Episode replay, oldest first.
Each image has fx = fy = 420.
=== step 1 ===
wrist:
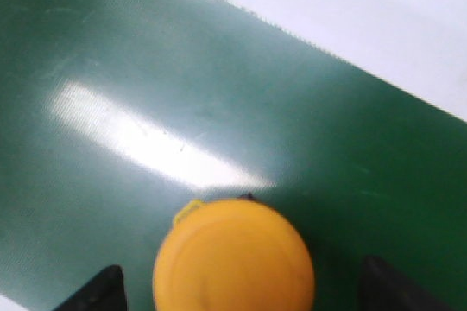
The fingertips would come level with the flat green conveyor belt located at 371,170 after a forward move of 7 centimetres.
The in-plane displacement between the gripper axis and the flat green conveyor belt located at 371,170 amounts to 5 centimetres to the right and 1 centimetre up.
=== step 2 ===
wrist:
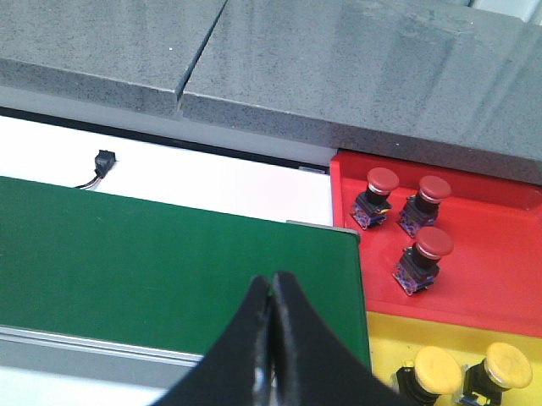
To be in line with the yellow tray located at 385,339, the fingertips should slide 11 centimetres to the right.
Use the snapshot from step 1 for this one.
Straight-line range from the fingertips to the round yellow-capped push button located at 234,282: 1 centimetre.
